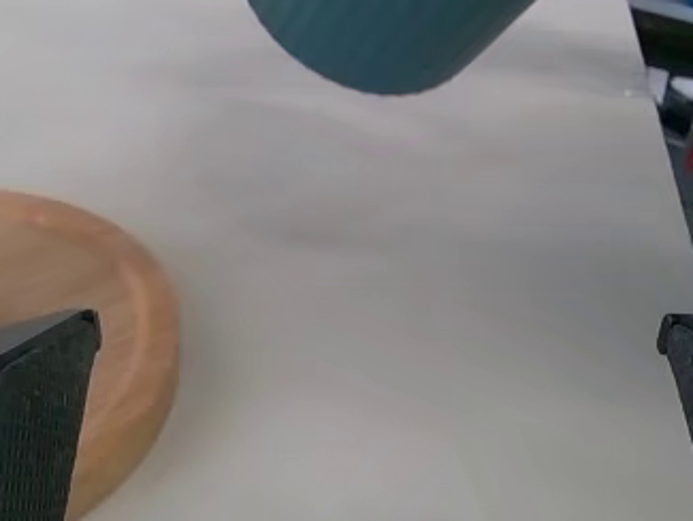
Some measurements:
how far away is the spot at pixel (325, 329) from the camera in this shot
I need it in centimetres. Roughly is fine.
24 centimetres, roughly.

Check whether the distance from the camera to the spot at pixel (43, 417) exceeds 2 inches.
Yep

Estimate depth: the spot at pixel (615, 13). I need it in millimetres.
511 millimetres or so.

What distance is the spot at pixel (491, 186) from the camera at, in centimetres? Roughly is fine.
32 centimetres from the camera.

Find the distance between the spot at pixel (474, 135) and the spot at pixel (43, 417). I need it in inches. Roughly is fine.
Best guess: 12 inches.

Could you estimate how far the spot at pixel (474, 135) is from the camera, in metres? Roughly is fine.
That's 0.36 metres.

